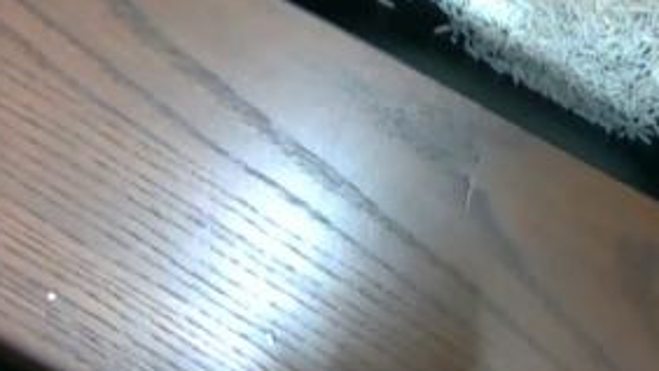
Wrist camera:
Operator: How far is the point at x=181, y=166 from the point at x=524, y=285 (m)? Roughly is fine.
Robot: approx 0.14 m
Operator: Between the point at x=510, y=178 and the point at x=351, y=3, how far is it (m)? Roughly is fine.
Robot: Roughly 0.09 m in a straight line.
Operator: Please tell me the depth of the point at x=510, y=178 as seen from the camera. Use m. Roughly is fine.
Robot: Somewhere near 0.28 m.
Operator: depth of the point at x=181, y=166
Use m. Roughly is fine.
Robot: Roughly 0.30 m.
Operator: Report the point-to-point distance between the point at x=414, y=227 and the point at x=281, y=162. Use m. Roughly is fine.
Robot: It comes to 0.06 m.
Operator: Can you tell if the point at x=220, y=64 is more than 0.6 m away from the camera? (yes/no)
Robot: no
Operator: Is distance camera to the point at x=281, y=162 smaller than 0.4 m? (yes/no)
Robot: yes
